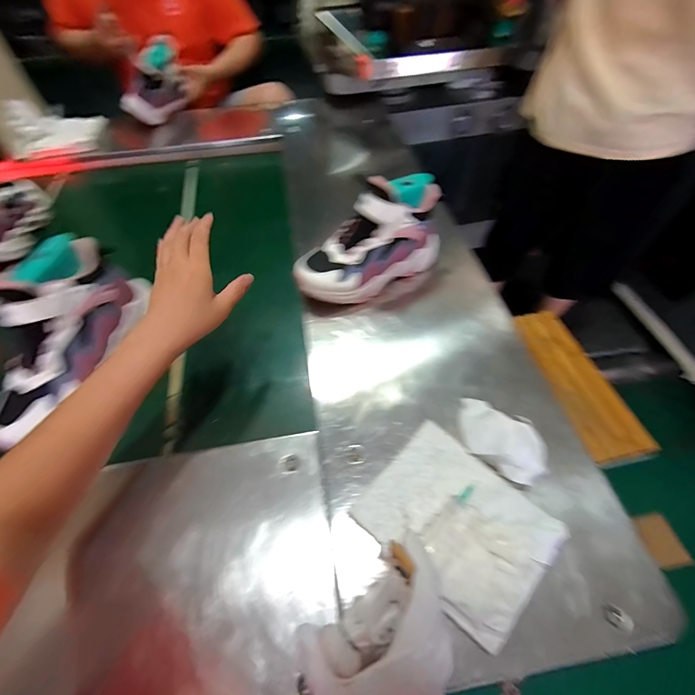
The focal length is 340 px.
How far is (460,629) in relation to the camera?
0.944 feet

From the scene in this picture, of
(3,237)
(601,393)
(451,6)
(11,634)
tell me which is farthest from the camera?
(451,6)

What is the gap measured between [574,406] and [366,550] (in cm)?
63.0

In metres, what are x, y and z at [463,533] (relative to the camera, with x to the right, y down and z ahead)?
(0.104, 0.167, 0.306)

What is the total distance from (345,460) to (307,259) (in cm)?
28.7

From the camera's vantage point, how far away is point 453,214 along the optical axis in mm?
1457

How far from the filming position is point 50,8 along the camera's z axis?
943 millimetres

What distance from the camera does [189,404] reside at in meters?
0.467

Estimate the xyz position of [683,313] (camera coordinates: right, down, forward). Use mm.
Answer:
(1114, -113, 1130)

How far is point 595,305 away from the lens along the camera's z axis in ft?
4.279

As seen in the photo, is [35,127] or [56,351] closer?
[56,351]

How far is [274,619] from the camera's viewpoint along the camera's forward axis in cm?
30.7

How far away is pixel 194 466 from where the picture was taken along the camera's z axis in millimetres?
382

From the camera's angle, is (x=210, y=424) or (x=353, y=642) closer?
(x=353, y=642)

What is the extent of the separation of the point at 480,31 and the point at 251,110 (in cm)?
65.0

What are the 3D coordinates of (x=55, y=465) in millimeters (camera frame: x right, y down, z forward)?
(-242, 98, 283)

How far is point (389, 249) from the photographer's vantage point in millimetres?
492

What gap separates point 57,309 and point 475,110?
4.330 feet

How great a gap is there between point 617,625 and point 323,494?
0.924 ft

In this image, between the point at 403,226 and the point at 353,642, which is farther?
the point at 403,226

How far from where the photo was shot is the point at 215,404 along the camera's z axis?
18.48 inches

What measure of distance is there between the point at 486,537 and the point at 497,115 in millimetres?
1371

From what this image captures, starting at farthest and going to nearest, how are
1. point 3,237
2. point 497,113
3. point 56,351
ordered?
point 497,113 → point 3,237 → point 56,351
